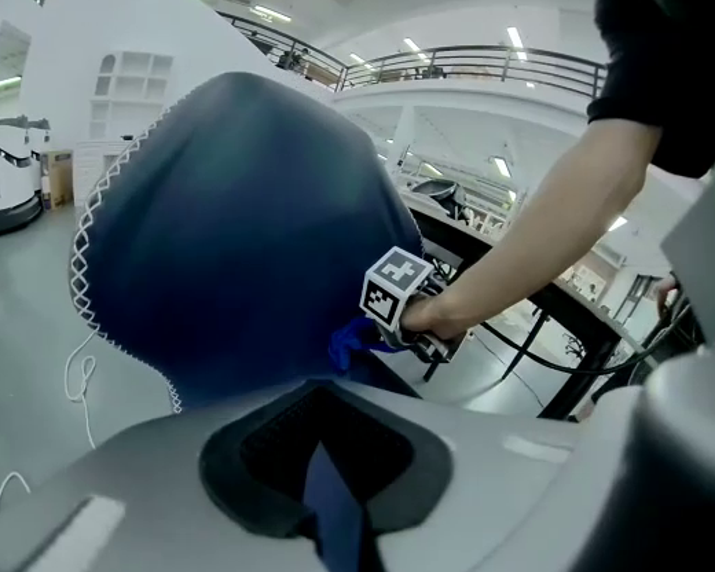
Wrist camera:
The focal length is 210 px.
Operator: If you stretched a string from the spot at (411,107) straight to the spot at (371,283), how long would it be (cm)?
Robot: roughly 415.2 centimeters
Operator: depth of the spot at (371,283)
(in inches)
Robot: roughly 10.8 inches
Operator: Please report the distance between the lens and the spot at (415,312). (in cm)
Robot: roughly 27.7 centimeters
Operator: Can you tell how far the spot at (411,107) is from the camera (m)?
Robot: roughly 2.927 meters
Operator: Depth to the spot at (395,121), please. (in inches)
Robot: roughly 160.5 inches
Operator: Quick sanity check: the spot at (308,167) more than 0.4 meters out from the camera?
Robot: no
